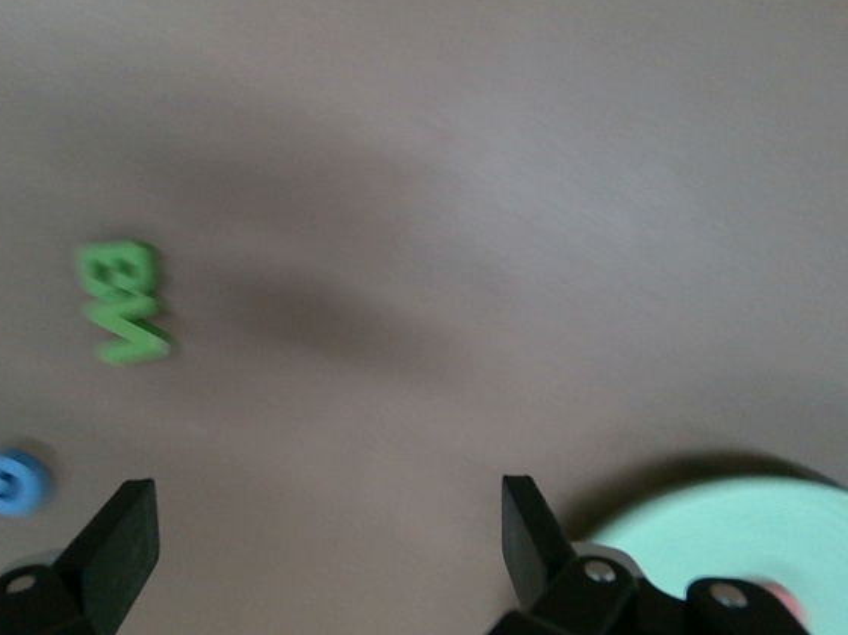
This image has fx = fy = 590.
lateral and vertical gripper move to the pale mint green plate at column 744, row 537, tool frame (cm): right 19; down 8
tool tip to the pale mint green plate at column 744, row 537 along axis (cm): 10
